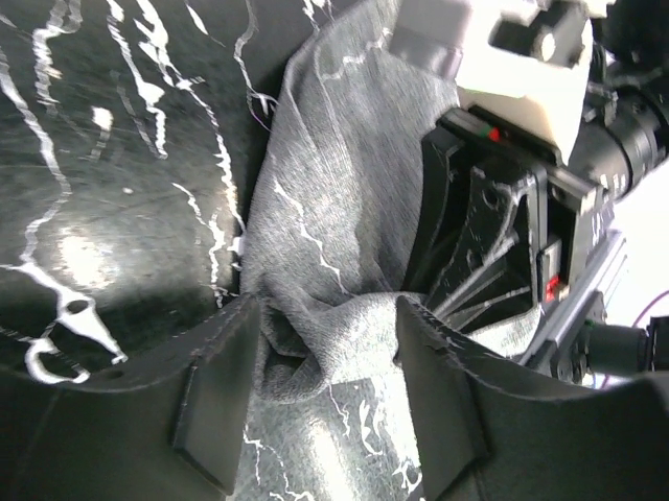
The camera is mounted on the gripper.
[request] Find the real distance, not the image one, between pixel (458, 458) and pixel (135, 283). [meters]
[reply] Approx. 0.124 meters
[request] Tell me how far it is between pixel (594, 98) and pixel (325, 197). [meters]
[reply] Approx. 0.130 meters
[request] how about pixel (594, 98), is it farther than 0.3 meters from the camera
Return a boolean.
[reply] False
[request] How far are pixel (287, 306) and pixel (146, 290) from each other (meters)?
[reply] Approx. 0.059 meters
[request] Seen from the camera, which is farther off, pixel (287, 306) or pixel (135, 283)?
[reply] Pixel (287, 306)
